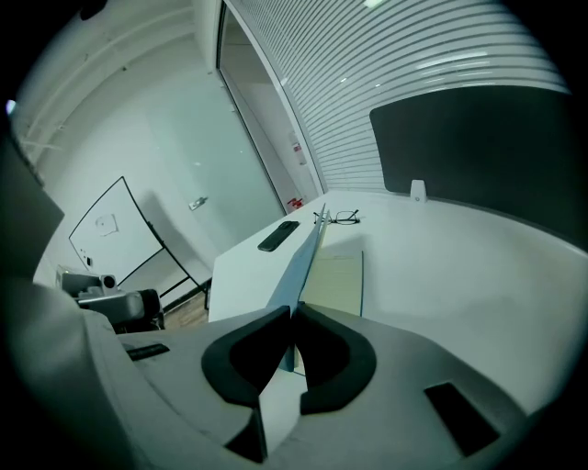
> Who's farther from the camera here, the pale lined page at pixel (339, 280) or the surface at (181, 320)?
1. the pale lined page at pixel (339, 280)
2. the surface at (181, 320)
2. the surface at (181, 320)
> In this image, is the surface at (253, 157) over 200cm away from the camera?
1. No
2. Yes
1. No
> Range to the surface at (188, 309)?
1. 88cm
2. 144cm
2. 144cm
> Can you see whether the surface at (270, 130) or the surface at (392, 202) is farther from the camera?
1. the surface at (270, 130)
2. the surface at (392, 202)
1. the surface at (270, 130)
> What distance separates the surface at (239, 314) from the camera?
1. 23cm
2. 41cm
1. 23cm
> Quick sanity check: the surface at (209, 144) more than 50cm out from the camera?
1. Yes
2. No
1. Yes
